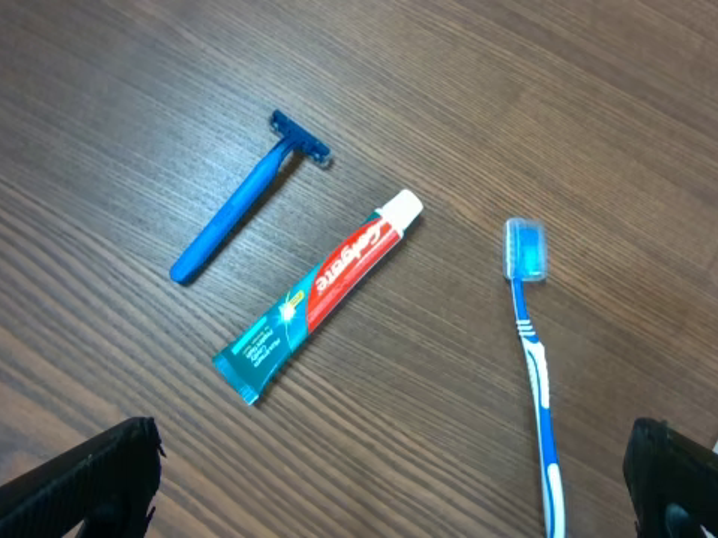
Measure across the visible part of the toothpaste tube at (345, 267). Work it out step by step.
Real size ≈ 14.4 cm
Endpoints: (230, 383), (416, 197)
Size in the image = √((416 - 230)² + (383 - 197)²) = 263 px
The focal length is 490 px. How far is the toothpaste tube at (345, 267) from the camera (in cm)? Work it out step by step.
Depth = focal length · real size / size in the image = 490 · 14.4 / 263 = 26.8 cm
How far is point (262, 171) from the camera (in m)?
0.272
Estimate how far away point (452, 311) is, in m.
0.286
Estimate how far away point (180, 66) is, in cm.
29.3
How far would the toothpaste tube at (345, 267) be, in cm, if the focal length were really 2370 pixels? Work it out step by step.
Depth = focal length · real size / size in the image = 2370 · 14.4 / 263 = 129.8 cm
